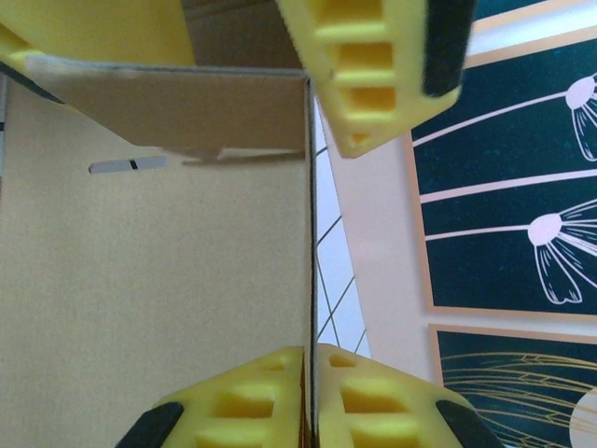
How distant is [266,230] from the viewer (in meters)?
0.136

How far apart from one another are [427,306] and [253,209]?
0.460m

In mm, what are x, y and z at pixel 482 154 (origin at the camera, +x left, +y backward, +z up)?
(-211, -419, 84)

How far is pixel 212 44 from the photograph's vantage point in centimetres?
14.8

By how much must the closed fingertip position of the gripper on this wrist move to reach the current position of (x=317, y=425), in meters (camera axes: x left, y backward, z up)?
(-0.001, 0.034, 0.003)

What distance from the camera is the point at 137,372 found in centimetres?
14.8

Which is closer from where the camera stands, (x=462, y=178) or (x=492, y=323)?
(x=462, y=178)

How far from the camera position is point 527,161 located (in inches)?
15.85

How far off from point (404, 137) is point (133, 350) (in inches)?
15.46

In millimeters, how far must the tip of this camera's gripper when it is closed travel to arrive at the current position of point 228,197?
74

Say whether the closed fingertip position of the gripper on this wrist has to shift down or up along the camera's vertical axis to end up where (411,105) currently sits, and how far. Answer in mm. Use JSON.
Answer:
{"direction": "up", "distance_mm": 56}

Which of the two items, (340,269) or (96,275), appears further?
(340,269)

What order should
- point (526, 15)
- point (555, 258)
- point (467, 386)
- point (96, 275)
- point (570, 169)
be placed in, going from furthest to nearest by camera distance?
1. point (467, 386)
2. point (555, 258)
3. point (570, 169)
4. point (526, 15)
5. point (96, 275)

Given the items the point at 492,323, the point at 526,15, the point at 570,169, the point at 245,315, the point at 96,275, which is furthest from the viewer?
the point at 492,323

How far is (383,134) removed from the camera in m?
0.078

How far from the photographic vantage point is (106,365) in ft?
0.499

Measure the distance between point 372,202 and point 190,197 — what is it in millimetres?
383

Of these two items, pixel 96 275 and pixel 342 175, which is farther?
pixel 342 175

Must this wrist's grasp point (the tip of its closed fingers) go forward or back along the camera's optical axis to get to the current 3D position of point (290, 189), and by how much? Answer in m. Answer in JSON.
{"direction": "forward", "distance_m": 0.042}

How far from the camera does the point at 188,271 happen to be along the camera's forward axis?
0.145 meters

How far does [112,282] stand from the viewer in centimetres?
15.4

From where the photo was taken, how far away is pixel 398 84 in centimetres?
6.1

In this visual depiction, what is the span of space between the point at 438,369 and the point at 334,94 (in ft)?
1.958

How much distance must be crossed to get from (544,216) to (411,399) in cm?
44.2

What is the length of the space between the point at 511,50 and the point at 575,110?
0.286 ft

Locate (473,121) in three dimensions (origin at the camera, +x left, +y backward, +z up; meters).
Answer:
(-0.196, -0.409, 0.119)

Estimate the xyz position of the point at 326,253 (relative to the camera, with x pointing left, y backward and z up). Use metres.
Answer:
(-0.036, -0.479, -0.033)
